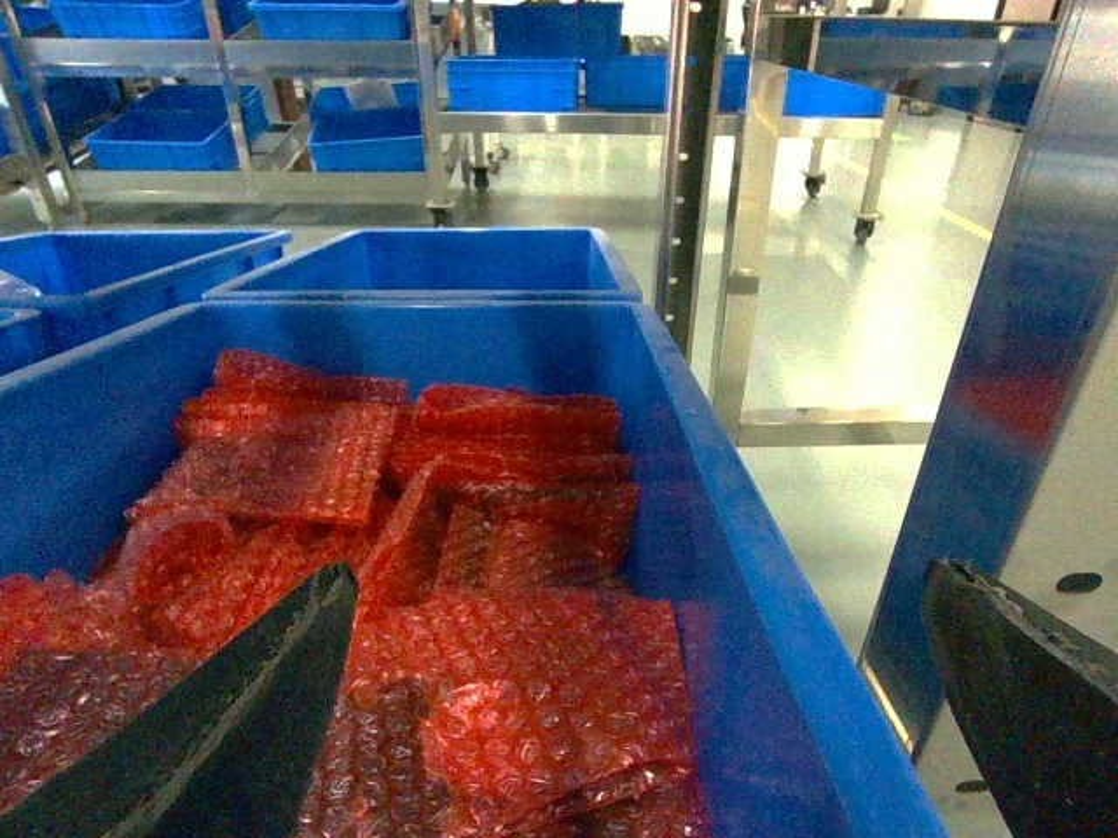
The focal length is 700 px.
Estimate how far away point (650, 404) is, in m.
0.385
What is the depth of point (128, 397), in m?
0.418
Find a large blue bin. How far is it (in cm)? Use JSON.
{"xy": [374, 262], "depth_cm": 97.1}
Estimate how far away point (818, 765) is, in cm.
14.1
